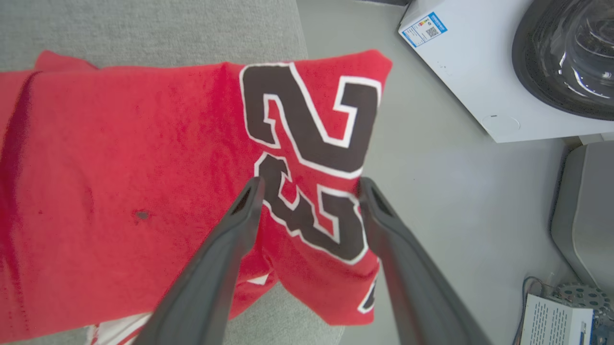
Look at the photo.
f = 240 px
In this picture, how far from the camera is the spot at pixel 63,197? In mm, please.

Its depth is about 122 mm.

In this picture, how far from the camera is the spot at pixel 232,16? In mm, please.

Its depth is about 168 mm.

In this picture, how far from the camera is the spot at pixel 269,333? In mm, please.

Its depth is about 183 mm.

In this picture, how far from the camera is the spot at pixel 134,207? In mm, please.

Its depth is about 139 mm.

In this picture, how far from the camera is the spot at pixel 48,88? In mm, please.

Its depth is about 117 mm.

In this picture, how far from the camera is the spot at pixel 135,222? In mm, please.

Its depth is about 139 mm.

